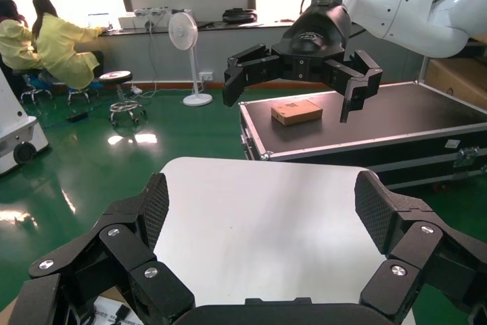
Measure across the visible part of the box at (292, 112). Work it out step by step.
Physical span ≈ 27.1 cm
Opposite edges: (273, 117), (319, 107)
Span in pixels = √((319 - 273)² + (117 - 107)²) = 47 px
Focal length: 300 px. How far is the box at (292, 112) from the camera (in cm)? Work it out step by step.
Distance from the camera = focal length · physical span / span in pixels = 300 · 27.1 / 47 = 173.0 cm
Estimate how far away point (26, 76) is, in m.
3.69
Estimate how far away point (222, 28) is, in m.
3.14
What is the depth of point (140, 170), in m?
2.26
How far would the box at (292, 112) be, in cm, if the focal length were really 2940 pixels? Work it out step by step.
Distance from the camera = focal length · physical span / span in pixels = 2940 · 27.1 / 47 = 1695.2 cm
